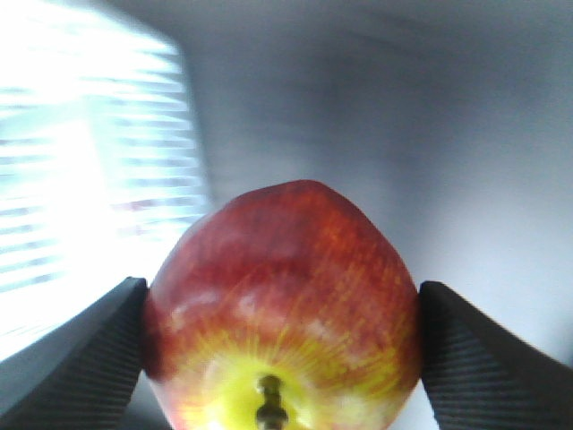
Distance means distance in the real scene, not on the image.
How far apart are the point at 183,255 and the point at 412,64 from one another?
0.23m

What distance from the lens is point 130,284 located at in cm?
11.4

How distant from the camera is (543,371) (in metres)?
0.08

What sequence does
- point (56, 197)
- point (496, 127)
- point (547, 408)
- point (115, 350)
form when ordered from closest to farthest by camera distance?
1. point (547, 408)
2. point (115, 350)
3. point (496, 127)
4. point (56, 197)

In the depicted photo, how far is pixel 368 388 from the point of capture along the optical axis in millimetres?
69

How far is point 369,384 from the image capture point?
0.232 ft

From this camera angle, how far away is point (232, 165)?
0.32 m

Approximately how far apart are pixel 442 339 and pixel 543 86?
8.78 inches

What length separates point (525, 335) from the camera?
0.975 feet

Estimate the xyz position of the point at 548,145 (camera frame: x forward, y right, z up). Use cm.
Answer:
(27.4, 15.6, 3.4)

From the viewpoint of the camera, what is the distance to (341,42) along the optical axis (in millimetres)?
287

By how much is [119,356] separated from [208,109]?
0.771 ft

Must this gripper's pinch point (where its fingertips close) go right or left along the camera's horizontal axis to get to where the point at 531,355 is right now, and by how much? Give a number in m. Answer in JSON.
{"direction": "right", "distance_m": 0.044}

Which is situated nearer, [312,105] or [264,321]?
[264,321]

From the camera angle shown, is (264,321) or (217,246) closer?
(264,321)

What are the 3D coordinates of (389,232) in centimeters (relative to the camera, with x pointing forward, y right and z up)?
(30.3, 6.6, -2.1)

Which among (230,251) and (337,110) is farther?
(337,110)

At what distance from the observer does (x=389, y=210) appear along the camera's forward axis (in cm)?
30.1

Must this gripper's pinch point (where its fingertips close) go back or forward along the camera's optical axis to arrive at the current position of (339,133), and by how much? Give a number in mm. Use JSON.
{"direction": "forward", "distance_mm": 177}

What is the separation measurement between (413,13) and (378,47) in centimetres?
2.8

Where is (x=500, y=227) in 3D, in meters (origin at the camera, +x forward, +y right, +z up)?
(0.289, 0.134, -0.016)

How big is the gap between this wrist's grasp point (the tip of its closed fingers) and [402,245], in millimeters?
198

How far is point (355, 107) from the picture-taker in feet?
0.96

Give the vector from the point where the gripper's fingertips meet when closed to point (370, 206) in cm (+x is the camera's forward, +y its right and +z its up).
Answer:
(18.2, 5.3, 2.7)

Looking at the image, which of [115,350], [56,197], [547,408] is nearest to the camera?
[547,408]

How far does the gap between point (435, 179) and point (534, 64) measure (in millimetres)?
88

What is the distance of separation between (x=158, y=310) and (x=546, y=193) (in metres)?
0.26
